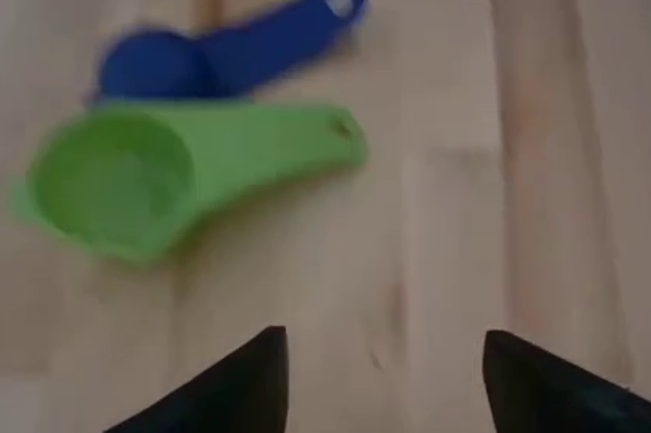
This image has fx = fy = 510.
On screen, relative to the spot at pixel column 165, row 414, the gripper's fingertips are higher.
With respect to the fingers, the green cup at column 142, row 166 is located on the left.
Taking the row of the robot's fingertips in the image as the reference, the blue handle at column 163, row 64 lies above it.
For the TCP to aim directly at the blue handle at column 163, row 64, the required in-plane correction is 3.4 inches to the left and 2.6 inches up.
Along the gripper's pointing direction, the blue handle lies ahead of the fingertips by 4.9 inches.
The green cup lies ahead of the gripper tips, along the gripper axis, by 3.5 inches.
